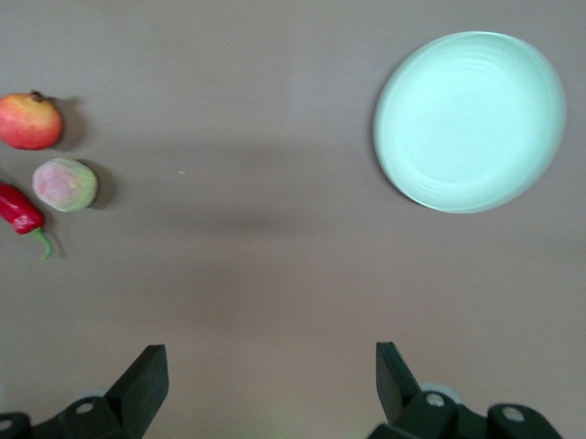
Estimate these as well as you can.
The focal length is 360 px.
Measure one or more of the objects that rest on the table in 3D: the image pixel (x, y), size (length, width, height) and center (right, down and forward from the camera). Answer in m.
1. turquoise plate: [469, 122], [0.235, 0.221, 0.020], [0.229, -0.122, 0.464] m
2. pink green peach: [66, 185], [0.074, 0.063, 0.064], [-0.321, -0.054, 0.518] m

